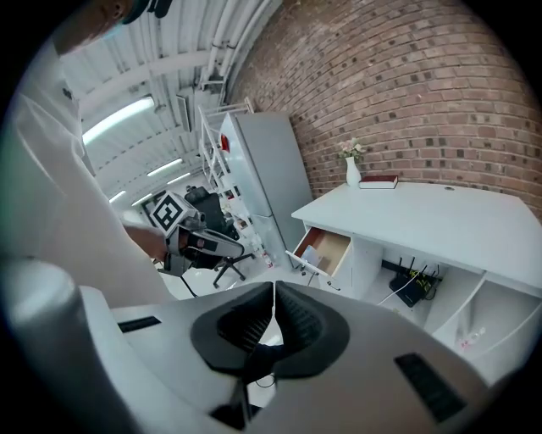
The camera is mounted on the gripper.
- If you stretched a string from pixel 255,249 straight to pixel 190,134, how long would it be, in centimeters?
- 398.4 cm.
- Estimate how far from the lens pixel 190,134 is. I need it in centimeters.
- 317.6 cm.
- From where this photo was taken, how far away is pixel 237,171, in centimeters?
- 124.7 cm.
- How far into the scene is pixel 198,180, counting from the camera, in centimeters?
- 469.3 cm.
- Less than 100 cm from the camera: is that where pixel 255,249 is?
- No.
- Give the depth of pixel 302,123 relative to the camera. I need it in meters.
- 1.089 m.
